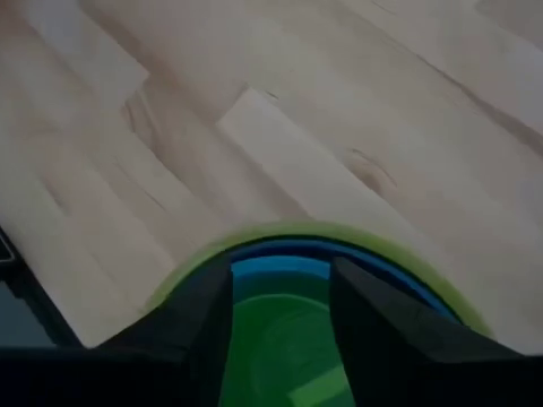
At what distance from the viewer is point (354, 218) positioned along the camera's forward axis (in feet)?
0.836

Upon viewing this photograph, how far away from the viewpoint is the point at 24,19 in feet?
1.114

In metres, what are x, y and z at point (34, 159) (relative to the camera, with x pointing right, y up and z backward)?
(-0.212, 0.039, -0.313)

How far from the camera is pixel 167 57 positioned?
0.302 m

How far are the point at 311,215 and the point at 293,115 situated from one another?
0.075 meters

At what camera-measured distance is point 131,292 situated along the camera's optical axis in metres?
0.277

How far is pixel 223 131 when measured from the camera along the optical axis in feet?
0.927

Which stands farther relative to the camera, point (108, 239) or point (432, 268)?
point (108, 239)

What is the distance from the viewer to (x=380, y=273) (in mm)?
169

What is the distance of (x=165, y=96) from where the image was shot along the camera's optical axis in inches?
11.68

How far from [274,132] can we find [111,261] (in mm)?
163

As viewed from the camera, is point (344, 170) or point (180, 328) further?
point (344, 170)

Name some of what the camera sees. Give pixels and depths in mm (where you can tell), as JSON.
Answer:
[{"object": "large lime-green bowl", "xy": [179, 271]}, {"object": "small green bowl", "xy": [281, 328]}, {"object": "blue bowl", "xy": [277, 269], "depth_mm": 184}]

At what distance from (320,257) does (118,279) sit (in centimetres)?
17.9

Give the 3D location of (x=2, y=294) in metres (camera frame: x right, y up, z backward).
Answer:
(-0.230, -0.078, -0.297)

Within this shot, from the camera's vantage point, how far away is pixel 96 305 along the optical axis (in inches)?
11.05

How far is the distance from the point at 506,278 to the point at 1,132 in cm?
42.1

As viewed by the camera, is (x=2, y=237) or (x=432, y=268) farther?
(x=2, y=237)
